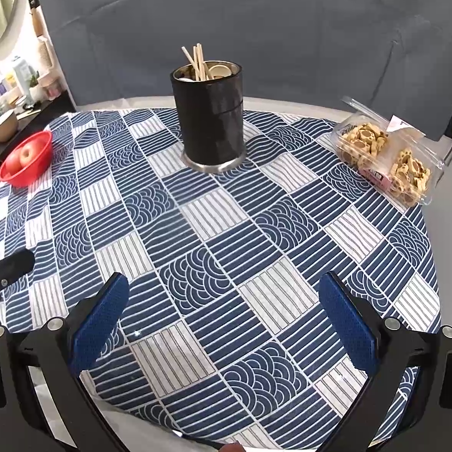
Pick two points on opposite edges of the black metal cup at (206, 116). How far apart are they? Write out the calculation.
Real size ≈ 9.7 cm
Edge pixels: (178, 118), (242, 115)
Size in pixels = √((242 - 178)² + (118 - 115)²) = 64 px
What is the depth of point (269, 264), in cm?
28.8
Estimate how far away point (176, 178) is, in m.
0.393
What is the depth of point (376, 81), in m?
0.396
